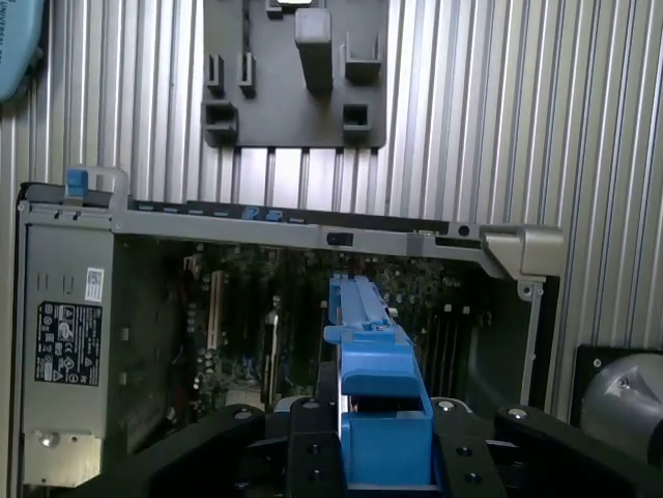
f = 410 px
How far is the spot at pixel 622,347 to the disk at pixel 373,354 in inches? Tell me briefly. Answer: Looks like 20.0 in.
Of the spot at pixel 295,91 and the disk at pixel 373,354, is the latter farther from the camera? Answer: Nope
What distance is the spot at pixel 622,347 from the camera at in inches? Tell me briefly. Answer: It's 19.2 in away.
